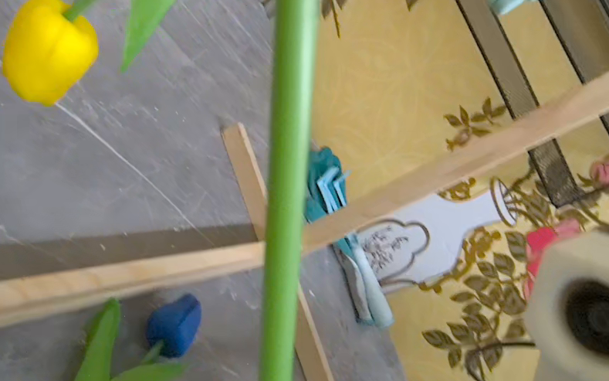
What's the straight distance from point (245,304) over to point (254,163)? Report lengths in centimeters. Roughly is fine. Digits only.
14
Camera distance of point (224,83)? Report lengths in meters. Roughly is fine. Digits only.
0.61
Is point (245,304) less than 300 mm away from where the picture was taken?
No.
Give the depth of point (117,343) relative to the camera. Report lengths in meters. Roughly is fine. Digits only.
0.32
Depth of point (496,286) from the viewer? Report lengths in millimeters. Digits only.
743
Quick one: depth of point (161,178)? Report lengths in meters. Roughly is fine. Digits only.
0.43
